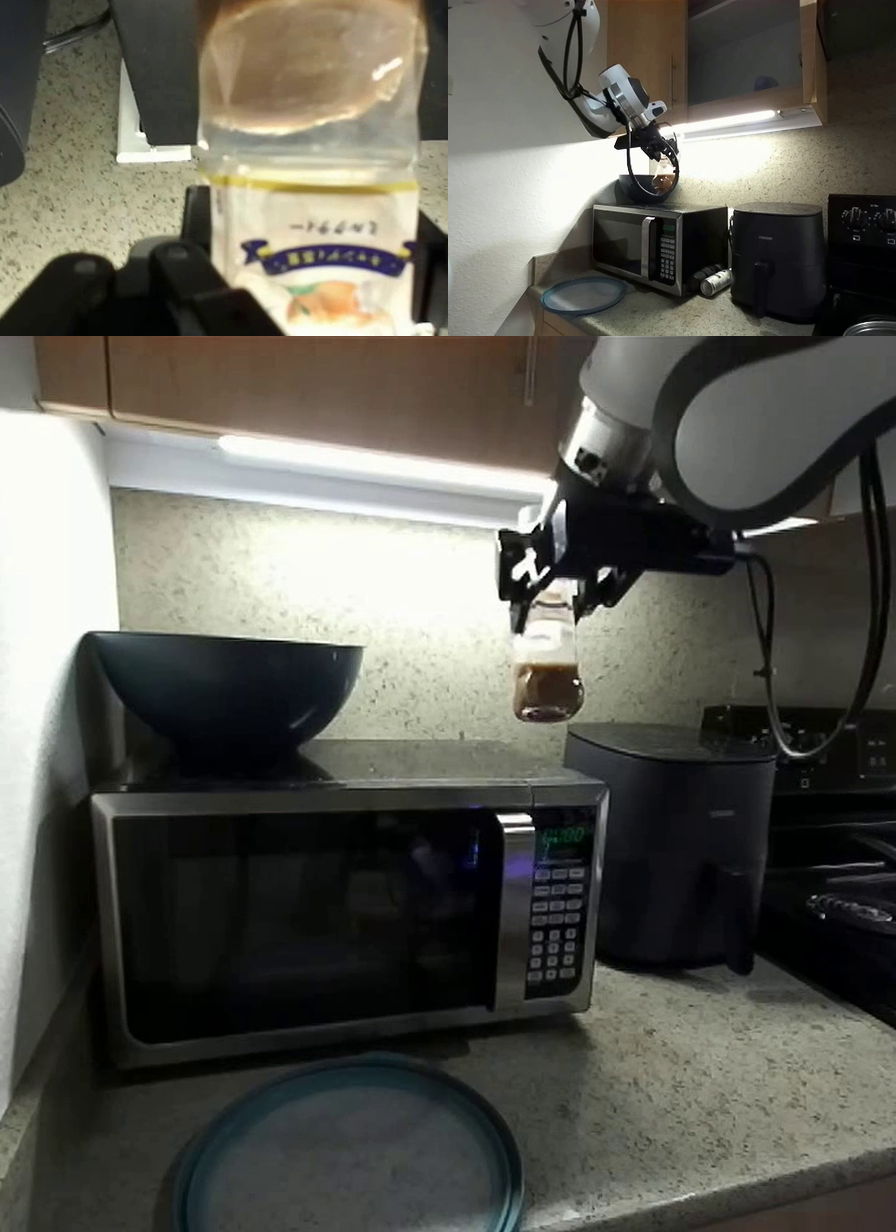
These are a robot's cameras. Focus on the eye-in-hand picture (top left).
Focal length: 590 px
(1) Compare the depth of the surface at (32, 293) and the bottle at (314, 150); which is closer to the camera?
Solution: surface at (32, 293)
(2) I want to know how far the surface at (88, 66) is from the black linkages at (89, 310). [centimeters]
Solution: 51.4
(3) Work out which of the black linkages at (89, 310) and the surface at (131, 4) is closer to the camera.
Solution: black linkages at (89, 310)
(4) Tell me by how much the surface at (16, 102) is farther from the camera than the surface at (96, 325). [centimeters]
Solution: 31.7
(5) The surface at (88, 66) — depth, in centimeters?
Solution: 58.9
